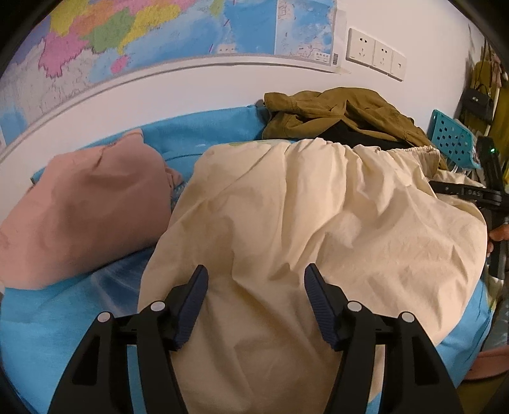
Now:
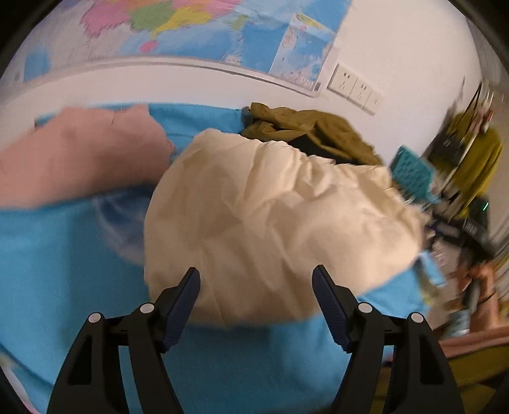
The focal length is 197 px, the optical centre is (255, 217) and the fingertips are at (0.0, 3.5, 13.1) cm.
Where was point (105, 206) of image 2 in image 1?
[104, 282]
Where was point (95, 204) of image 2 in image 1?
[93, 281]
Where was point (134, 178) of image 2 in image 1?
[130, 241]
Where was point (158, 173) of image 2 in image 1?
[158, 226]
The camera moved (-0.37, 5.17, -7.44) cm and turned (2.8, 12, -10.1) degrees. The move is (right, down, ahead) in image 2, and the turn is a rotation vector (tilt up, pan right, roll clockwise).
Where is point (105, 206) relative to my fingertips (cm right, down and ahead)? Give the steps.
Match in image 1: (104, 282)
Lens distortion: too large to triangulate
Depth by eye ≈ 17.8 cm
Right of the camera ≈ -17.3 cm
Down from the camera ≈ -1.3 cm
Offset = (right, down, depth) - fingertips = (-17.3, -1.3, 17.8) - (0.0, 3.5, 13.1) = (-17.3, -4.8, 4.7) cm
Would the fingertips close on that exact spot? no
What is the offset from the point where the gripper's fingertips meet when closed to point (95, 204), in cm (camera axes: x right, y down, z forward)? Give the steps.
Match in image 1: (93, 281)
Lens distortion: too large to triangulate
Depth by eye ≈ 17.1 cm
Right of the camera ≈ -18.4 cm
Down from the camera ≈ -1.6 cm
Offset = (right, down, depth) - fingertips = (-18.4, -1.6, 17.1) - (0.0, 3.5, 13.1) = (-18.4, -5.1, 4.0) cm
Would the fingertips close on that exact spot? no
